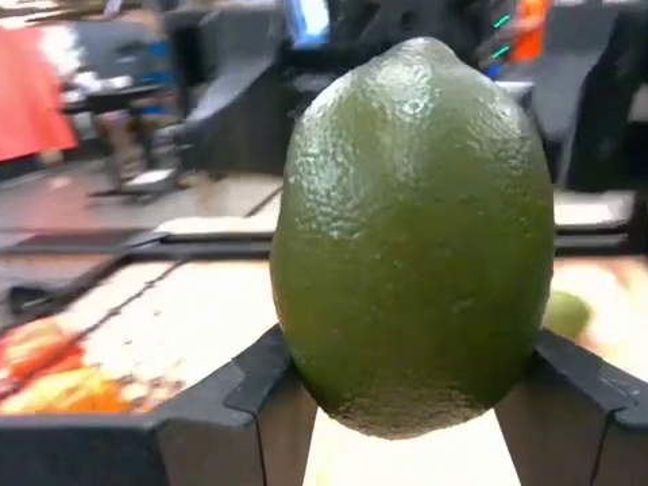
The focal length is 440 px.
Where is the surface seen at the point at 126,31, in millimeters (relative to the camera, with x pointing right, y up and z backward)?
(-1612, 1733, -3729)

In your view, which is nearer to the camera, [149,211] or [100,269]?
[100,269]

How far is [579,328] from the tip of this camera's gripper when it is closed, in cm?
34.9

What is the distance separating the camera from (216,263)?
66.4 cm

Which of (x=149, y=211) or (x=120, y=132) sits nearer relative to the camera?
(x=149, y=211)

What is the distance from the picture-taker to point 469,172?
0.068 meters

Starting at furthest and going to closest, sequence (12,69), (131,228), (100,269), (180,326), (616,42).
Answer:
(12,69) → (131,228) → (100,269) → (180,326) → (616,42)

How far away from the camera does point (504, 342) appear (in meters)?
0.071

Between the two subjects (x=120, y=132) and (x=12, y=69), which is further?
(x=12, y=69)

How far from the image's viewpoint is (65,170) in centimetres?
551.1

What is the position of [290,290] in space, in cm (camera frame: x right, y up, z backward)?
(-0.6, -0.8, -7.8)

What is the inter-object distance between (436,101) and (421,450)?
0.299m

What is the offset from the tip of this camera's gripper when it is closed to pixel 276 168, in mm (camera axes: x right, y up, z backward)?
(-37, 47, -51)

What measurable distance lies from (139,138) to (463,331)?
4472 millimetres

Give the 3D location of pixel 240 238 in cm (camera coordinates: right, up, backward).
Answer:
(-12.9, 0.7, -70.6)

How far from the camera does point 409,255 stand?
6.8cm

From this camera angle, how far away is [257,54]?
0.496 ft

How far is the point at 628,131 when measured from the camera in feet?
0.442

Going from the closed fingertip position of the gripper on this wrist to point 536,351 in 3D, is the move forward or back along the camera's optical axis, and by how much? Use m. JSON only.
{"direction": "back", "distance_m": 0.033}

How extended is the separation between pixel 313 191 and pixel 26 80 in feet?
18.906

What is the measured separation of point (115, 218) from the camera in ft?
12.116

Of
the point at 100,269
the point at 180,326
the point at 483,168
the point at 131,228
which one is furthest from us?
the point at 131,228

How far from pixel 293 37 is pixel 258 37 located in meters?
0.018

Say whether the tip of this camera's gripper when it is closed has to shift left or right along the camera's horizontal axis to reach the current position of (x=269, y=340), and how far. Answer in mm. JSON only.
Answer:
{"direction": "left", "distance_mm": 30}

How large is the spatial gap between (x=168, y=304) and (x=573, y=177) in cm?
52.3

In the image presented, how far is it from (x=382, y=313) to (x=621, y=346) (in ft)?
1.340

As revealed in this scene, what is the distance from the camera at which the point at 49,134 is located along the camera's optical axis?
4918 millimetres
